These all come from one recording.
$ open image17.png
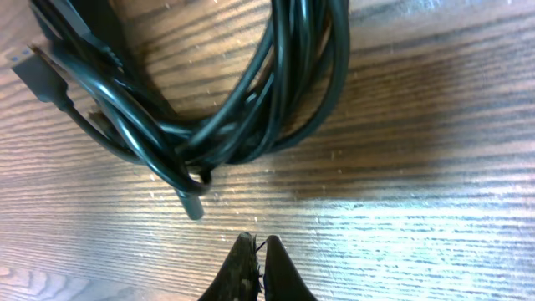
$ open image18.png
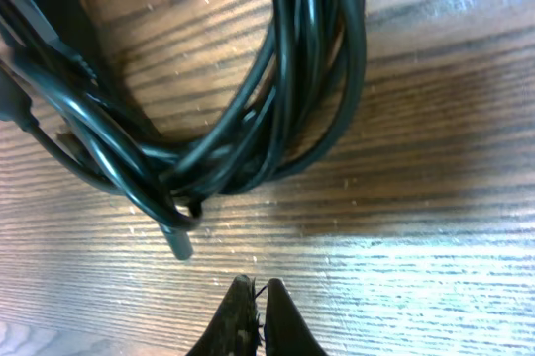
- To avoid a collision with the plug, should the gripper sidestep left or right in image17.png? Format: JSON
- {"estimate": "right"}
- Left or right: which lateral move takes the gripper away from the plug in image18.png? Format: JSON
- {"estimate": "right"}
